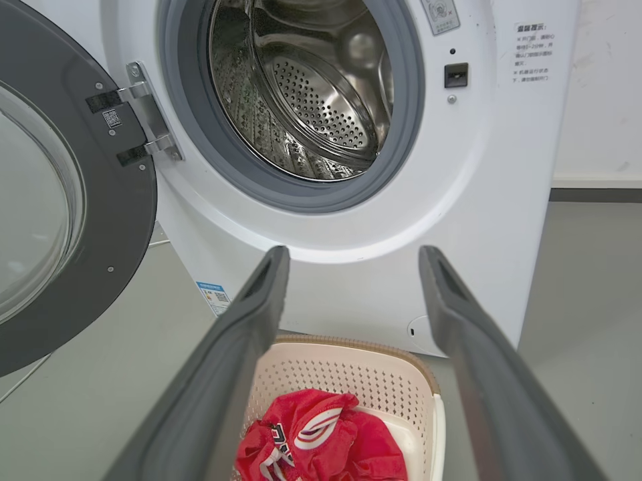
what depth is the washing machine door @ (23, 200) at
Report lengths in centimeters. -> About 40.5 cm from the camera.
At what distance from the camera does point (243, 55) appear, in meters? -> Maybe 0.730 m.
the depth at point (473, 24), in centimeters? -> I'd say 28.2 cm.
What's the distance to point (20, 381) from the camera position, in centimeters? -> It's roughly 80.2 cm from the lens.
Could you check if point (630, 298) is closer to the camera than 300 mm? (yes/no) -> no
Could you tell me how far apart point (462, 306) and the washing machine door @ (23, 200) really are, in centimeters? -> Looks like 50.8 cm.
